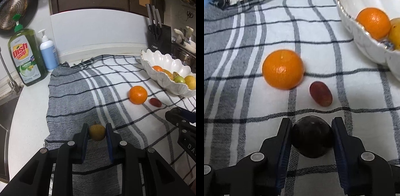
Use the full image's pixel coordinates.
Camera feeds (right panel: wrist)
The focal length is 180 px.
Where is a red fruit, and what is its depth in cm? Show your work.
Position in the image: (321, 93)
Opposite edges: (313, 82), (328, 106)
Size in the image = √((328 − 313)² + (106 − 82)²) = 28 px
Physical size ≈ 2.9 cm
Distance = focal length × physical size ÷ size in the image = 180 × 2.9 ÷ 28 = 18.6 cm
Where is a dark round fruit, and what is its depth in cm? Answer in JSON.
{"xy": [312, 136], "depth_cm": 10.4}
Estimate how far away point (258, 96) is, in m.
0.195
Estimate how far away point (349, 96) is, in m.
0.191
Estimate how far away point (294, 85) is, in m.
0.193
